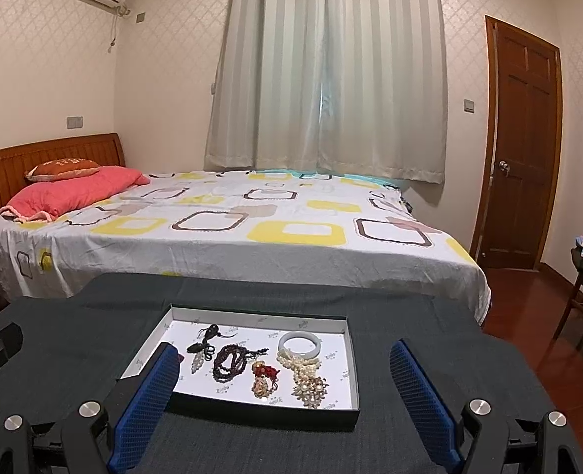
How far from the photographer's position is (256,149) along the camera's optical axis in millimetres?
1995

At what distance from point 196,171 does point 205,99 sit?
554 millimetres

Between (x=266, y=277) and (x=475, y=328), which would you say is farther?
(x=266, y=277)

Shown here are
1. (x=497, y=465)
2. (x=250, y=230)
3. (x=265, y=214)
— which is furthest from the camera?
(x=265, y=214)

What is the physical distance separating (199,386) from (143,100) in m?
2.34

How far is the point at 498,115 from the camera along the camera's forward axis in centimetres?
172.5

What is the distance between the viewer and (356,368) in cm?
39.2

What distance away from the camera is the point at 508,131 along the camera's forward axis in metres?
1.74

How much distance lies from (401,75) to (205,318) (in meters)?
1.94

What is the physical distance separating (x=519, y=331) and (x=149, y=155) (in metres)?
2.80

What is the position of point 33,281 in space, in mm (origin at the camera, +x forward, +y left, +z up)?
(831, 971, -140)

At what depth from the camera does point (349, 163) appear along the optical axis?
1.95 m

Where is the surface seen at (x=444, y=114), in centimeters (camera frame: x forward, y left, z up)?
(178.5, -104.2, 85.8)

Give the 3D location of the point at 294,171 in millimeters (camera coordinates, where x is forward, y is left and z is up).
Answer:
(2014, -24, 440)

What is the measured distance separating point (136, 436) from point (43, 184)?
165.1cm

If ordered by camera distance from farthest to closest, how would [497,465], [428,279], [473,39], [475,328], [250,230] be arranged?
[473,39] > [250,230] > [428,279] > [475,328] > [497,465]

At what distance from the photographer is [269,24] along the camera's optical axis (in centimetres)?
169.8

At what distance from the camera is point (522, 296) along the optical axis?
1.66 m

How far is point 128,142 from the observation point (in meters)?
2.13

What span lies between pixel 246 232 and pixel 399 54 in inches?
67.81

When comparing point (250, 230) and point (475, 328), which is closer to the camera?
point (475, 328)

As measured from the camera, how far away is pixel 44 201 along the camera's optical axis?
1051 mm

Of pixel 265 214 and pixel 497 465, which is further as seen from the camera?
pixel 265 214
